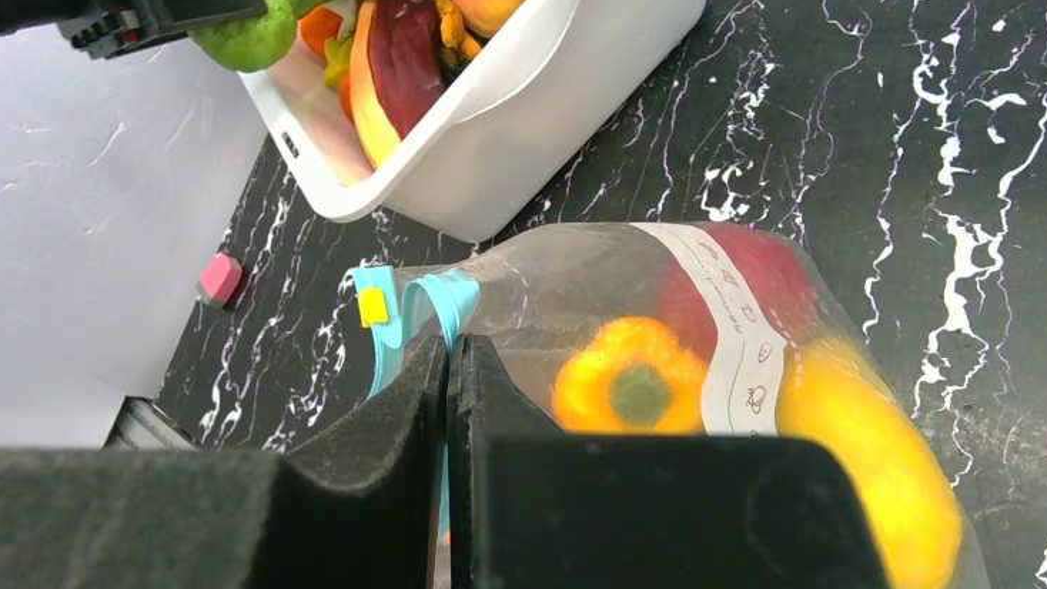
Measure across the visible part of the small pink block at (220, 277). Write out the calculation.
Actual span ~ 5.6 cm
Opposite edges: (206, 303), (232, 259)
Span in pixels = sqrt((232 - 206)**2 + (303 - 259)**2) = 51 px
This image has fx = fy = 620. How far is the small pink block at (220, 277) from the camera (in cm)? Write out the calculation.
Distance from the camera = focal length * actual span / span in pixels = 620 * 5.6 / 51 = 68.1 cm
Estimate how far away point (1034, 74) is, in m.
0.321
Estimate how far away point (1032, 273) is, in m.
0.296
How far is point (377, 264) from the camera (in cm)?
56.7
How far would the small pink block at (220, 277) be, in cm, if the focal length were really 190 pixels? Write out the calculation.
Distance from the camera = focal length * actual span / span in pixels = 190 * 5.6 / 51 = 20.9 cm
